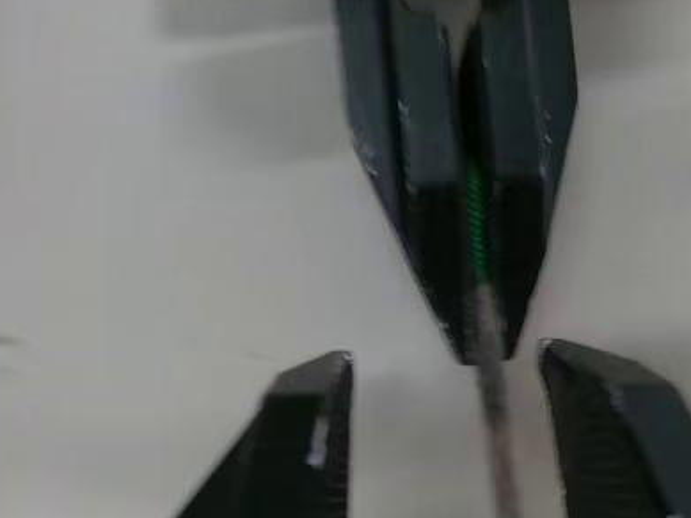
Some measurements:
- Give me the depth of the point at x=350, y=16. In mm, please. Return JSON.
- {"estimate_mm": 101}
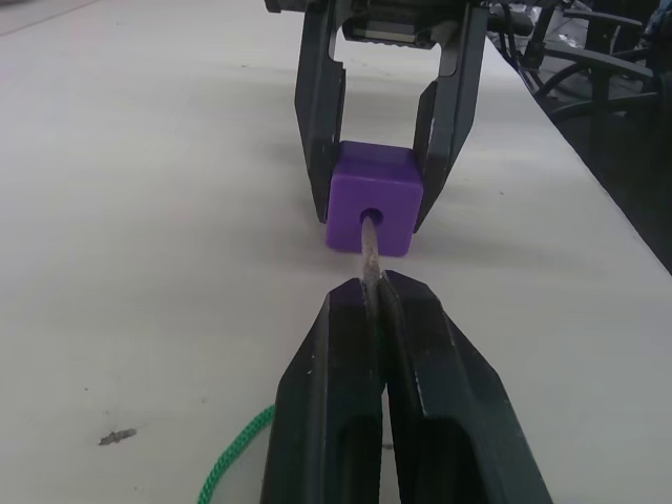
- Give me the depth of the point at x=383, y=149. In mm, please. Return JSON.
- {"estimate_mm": 140}
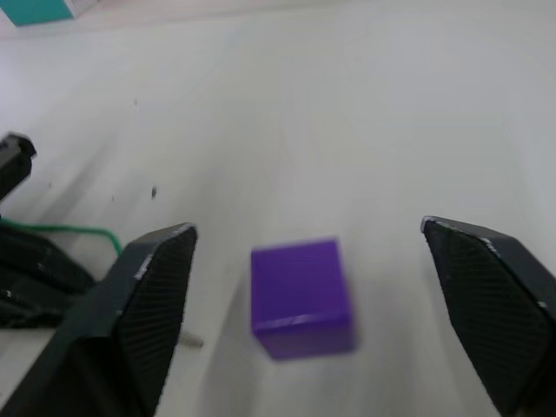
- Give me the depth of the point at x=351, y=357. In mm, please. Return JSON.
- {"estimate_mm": 108}
